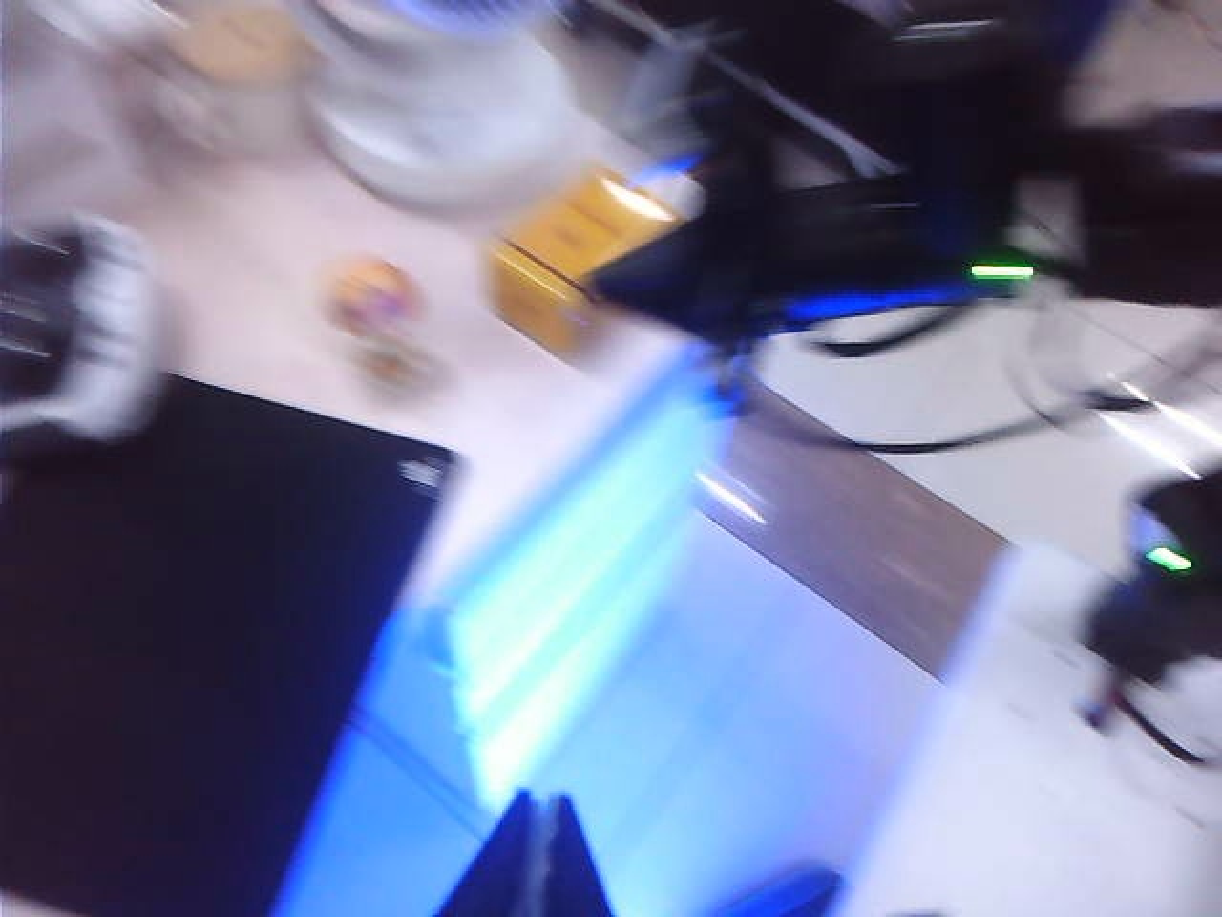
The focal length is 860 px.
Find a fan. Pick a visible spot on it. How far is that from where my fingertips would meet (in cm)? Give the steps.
Where the fingertips would meet: pixel (542, 808), depth ≈ 9.5 cm
Fan: pixel (440, 100), depth ≈ 69.2 cm
Forward = object depth − fingertip depth = 69.2 − 9.5 = 59.7 cm
Right of the fingertips ≈ -14.0 cm
Down from the fingertips ≈ -32.4 cm
Total distance = √(forward² + right² + down²) = √(59.7² + (-14.0)² + (-32.4)²) = 69.4 cm
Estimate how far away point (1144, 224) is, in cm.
30.8
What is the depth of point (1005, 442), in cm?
158.7
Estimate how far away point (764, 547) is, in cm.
142.5
